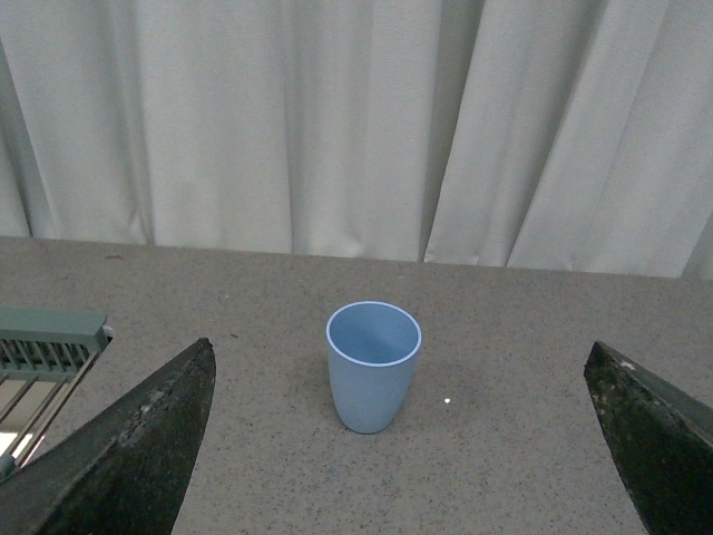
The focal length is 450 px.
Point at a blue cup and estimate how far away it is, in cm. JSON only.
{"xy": [372, 366], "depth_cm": 33.4}
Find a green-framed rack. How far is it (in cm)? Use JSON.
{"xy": [46, 356], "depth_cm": 47.6}
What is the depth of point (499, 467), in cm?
38.7
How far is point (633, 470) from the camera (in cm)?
8.3
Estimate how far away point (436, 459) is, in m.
0.391
